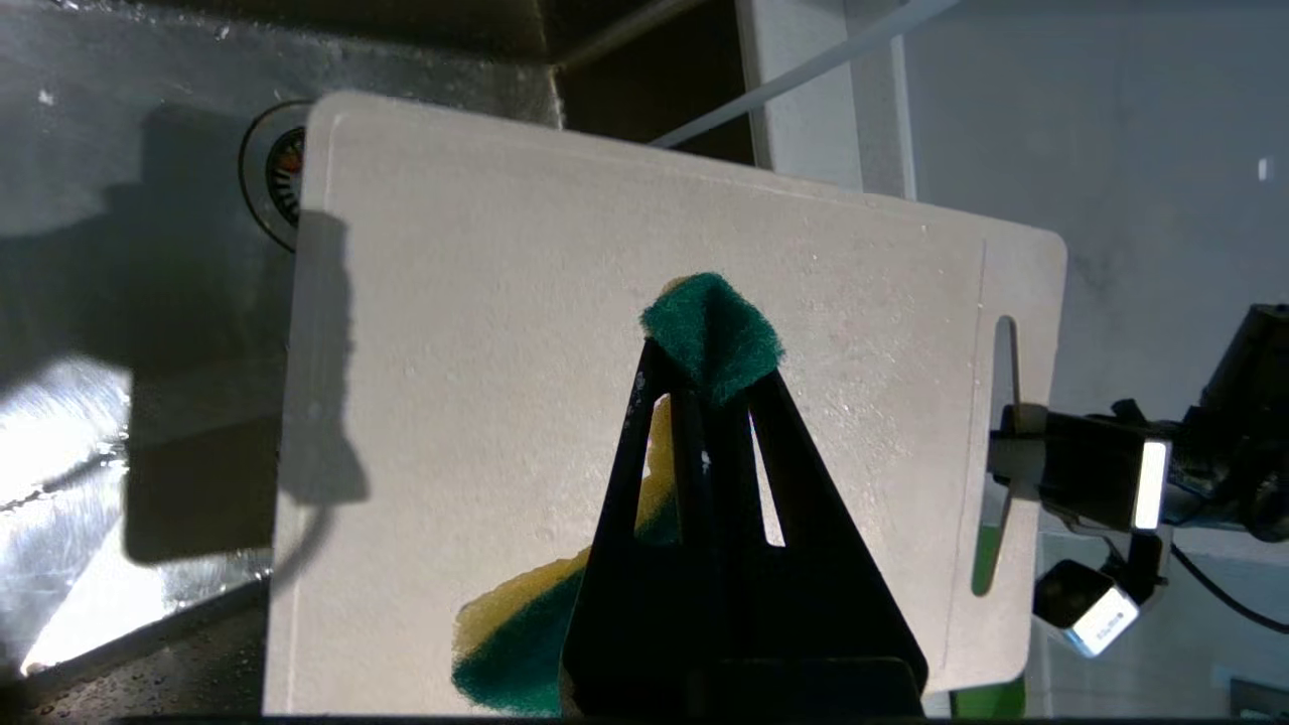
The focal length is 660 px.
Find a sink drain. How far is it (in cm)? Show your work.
Location: (270, 154)
Opposite edges: (264, 231), (277, 105)
Size in pixels = sqrt((277 - 264)**2 + (231 - 105)**2) = 127 px
True size ~ 9.1 cm
Depth = focal length * true size / size in pixels = 660 * 9.1 / 127 = 47.3 cm
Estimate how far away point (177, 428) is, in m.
0.413
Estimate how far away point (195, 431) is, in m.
0.420
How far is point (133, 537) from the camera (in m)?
0.390
